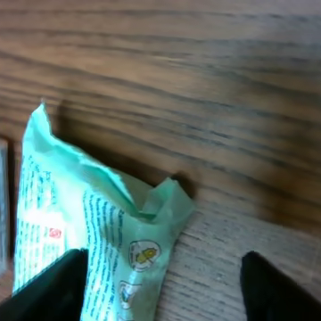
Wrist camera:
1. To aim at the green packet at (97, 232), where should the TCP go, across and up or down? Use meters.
Left by 0.024 meters / up by 0.006 meters
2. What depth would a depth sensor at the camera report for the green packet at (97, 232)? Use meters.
0.100 meters
